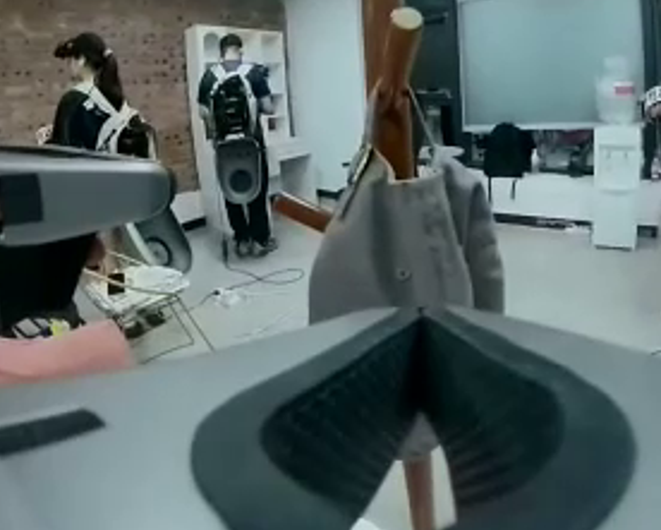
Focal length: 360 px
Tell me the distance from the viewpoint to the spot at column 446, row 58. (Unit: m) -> 2.65
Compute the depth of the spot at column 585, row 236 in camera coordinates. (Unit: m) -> 2.13
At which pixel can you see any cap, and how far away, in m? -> column 401, row 238, 0.19 metres
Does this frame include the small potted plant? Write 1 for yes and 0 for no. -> 0
